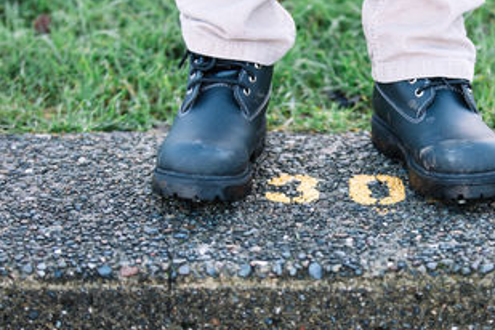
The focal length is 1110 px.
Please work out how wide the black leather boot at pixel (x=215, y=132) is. 0.10 metres or so.
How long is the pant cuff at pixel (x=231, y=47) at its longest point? Maybe 0.11 metres.
